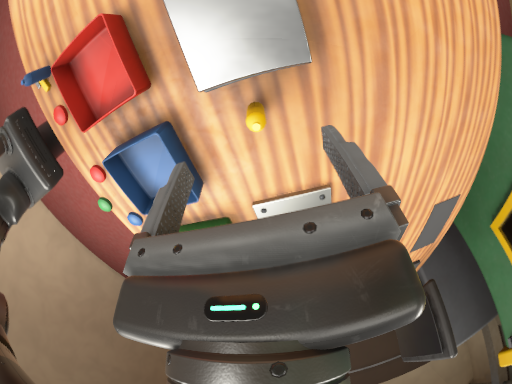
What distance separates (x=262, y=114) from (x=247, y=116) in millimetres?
19

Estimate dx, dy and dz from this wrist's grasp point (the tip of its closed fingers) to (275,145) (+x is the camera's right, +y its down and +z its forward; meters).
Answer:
(0.035, -0.046, 0.163)

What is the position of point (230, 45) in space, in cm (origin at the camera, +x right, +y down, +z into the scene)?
(-2.8, -16.0, 17.2)

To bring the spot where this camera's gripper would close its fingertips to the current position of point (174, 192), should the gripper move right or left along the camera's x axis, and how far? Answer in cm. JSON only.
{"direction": "left", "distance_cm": 5.5}

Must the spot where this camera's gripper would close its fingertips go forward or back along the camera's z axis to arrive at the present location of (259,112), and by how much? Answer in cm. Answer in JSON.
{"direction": "forward", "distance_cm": 7.6}

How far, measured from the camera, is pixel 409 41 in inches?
6.96

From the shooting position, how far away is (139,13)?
6.25 inches

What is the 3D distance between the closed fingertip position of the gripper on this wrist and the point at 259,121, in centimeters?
8.9

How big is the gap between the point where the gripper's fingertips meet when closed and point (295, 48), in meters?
0.14

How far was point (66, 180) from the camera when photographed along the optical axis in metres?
1.28

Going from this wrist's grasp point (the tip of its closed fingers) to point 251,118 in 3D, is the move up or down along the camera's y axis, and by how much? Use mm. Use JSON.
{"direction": "up", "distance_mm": 57}

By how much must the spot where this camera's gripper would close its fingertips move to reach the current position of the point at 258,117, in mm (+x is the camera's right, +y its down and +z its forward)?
(6, -58, 70)

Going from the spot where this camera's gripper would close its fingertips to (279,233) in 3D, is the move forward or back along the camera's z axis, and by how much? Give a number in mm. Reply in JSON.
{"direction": "back", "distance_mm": 87}

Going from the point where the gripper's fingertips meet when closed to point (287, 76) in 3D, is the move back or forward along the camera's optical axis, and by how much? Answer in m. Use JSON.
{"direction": "forward", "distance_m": 0.089}

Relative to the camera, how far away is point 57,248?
62.42 inches

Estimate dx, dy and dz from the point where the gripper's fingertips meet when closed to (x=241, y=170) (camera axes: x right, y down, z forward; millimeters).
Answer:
(-23, -8, 195)

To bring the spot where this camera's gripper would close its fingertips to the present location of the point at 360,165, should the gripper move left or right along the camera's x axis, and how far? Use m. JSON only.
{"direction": "right", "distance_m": 0.058}

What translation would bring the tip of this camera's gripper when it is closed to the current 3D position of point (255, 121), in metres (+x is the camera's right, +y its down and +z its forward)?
(0.002, -0.053, 0.070)

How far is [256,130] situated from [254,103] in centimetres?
6.2
